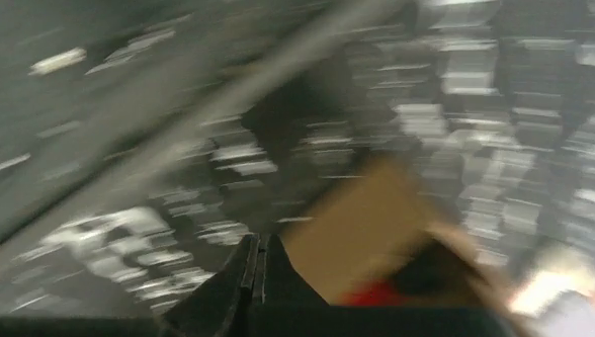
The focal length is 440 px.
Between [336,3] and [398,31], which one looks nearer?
[336,3]

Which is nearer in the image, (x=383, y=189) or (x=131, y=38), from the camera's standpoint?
(x=131, y=38)

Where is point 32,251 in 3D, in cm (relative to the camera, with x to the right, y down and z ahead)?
(-13.2, 4.1, 21.2)

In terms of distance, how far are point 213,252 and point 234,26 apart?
14.1 centimetres

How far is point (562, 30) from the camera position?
0.833ft

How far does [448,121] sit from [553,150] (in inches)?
4.96

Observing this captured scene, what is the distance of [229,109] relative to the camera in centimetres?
20.5

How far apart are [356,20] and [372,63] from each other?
2.5cm

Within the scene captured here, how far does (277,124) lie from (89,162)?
90mm

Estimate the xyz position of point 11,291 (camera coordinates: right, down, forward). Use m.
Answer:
(-0.152, 0.066, 0.223)

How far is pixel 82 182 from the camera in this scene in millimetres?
202

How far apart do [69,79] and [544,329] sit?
800 mm

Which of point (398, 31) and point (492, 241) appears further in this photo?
point (492, 241)

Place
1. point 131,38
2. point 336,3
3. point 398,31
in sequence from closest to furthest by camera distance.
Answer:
point 131,38 < point 336,3 < point 398,31

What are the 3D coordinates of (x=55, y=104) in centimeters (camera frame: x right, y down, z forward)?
(-9.6, -2.5, 17.1)

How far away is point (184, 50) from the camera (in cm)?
17.9

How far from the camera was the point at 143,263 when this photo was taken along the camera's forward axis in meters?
0.248

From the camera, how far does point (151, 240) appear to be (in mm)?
238

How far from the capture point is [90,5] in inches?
6.01

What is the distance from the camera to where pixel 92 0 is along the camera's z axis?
15.2cm

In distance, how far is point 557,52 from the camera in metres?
0.264

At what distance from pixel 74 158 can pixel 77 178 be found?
1.2 cm

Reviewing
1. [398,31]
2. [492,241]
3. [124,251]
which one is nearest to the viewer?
[398,31]
